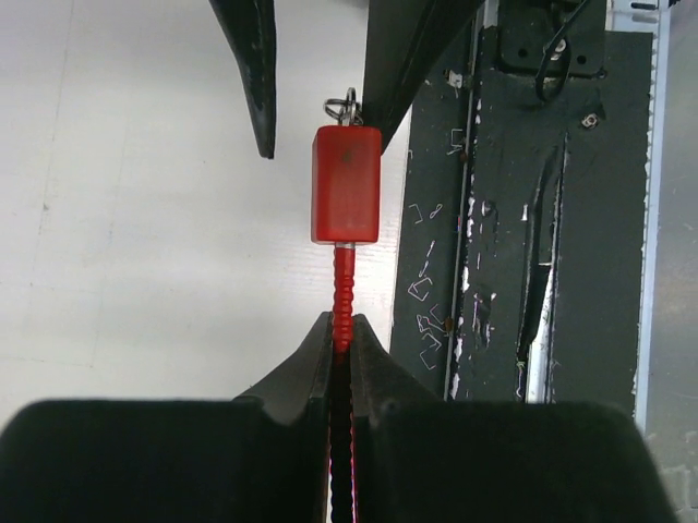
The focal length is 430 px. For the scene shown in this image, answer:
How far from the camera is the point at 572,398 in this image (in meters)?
0.274

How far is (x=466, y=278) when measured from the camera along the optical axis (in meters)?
0.280

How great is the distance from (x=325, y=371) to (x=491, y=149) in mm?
241

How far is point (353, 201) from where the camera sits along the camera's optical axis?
110mm

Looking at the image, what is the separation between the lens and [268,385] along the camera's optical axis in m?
0.084

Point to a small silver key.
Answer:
[346, 107]

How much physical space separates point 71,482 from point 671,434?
0.348m

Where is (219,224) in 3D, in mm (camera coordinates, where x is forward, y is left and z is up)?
(281, 87, 28)

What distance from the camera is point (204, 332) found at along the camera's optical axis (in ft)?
0.908

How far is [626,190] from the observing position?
0.282 m

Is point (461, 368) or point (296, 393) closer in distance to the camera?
point (296, 393)

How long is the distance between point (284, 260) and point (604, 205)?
0.713ft

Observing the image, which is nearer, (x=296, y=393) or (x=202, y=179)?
(x=296, y=393)

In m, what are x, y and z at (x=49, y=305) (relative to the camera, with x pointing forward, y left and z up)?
(0.276, 0.199, -0.025)

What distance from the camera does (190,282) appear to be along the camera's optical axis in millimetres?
278

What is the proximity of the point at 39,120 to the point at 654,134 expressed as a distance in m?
0.417

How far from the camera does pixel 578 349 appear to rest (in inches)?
10.86

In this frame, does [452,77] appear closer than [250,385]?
No
